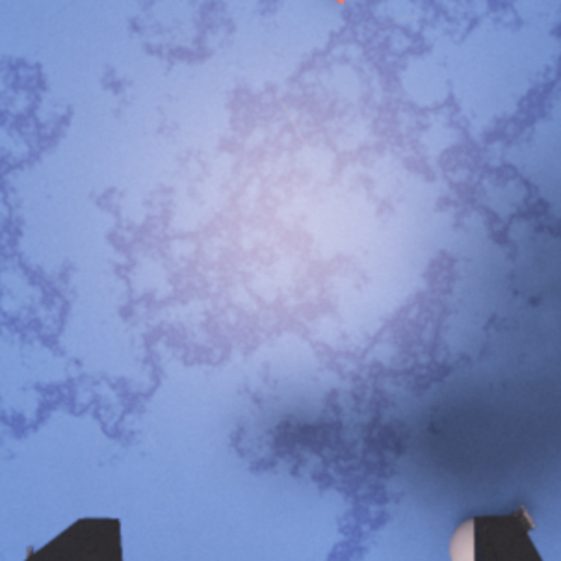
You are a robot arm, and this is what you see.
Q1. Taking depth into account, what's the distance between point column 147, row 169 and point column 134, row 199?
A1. Around 1.4 cm.

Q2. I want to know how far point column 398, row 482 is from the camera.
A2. Around 27.2 cm.

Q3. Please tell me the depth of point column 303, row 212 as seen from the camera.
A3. Around 27.1 cm.

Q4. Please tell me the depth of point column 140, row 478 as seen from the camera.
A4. Around 29.6 cm.

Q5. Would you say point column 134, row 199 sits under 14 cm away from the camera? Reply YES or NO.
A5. NO.

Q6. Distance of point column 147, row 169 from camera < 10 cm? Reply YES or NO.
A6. NO.

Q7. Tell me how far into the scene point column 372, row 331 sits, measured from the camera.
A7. Around 26.9 cm.

